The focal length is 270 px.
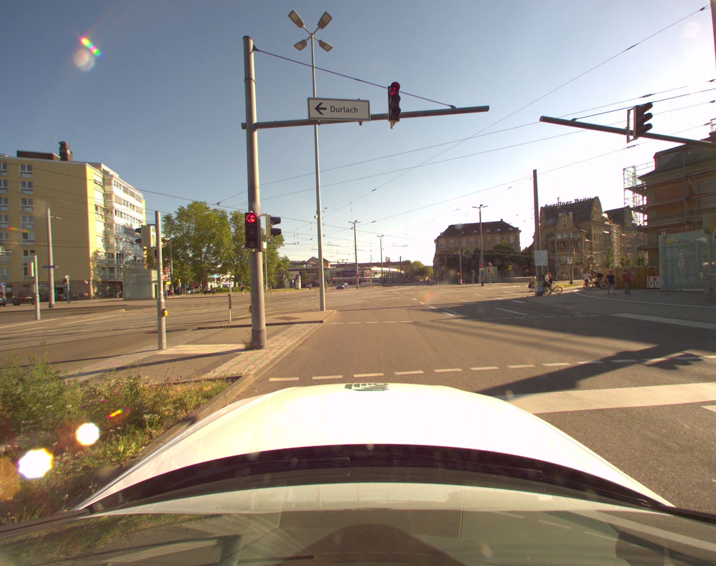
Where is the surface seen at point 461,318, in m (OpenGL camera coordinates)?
(4.21, -1.55, -11.42)

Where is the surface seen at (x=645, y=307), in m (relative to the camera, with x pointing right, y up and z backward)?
(13.40, -1.21, -12.71)

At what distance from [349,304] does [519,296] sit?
47.6ft

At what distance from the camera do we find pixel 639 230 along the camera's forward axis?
26.5 metres

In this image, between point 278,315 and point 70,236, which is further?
point 70,236

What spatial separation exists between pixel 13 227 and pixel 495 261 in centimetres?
9979

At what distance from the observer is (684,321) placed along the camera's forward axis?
9.36 metres

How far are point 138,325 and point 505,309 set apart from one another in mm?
17555

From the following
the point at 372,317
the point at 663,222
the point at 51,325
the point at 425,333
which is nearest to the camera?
the point at 425,333

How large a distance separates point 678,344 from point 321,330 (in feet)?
29.5

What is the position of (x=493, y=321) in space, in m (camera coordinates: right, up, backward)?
(4.96, -1.52, -10.22)

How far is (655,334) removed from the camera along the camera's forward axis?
742 cm

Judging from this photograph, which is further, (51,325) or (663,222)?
(663,222)

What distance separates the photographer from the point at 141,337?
872cm

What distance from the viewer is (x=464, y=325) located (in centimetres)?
938

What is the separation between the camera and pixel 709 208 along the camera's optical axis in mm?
23293

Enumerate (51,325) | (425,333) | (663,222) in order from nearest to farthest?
(425,333)
(51,325)
(663,222)

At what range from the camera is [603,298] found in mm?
17025

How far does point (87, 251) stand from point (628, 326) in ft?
217

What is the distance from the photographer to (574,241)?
78.7 meters

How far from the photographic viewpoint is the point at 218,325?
10.2 m

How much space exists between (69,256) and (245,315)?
52827 millimetres

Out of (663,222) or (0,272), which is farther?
(0,272)
